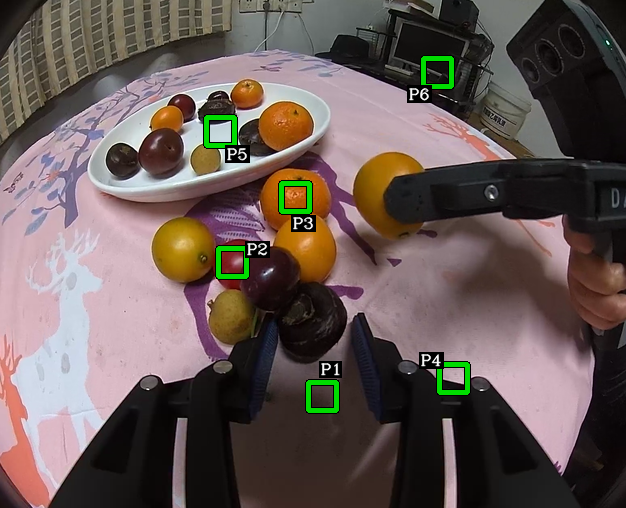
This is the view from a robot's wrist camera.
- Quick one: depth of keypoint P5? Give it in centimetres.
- 24.0cm
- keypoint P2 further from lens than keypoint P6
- no
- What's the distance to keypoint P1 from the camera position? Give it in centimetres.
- 10.5cm
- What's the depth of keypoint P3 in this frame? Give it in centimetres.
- 14.2cm
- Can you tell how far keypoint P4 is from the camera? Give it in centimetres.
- 11.0cm
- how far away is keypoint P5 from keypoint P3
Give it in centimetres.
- 17.0cm
